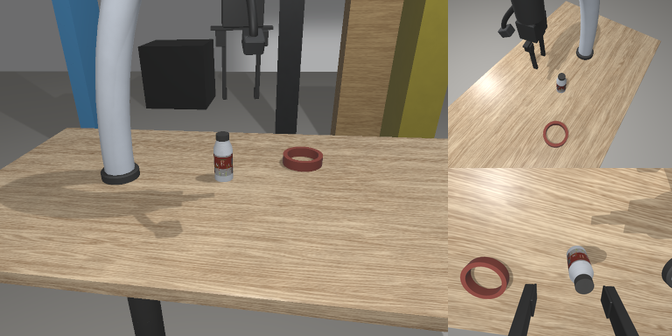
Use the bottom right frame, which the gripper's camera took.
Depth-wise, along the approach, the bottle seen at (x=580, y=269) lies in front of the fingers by 122 millimetres.
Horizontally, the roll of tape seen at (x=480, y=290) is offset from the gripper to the left.
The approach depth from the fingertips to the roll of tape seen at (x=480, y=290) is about 196 millimetres.
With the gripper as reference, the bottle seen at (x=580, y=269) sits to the right.
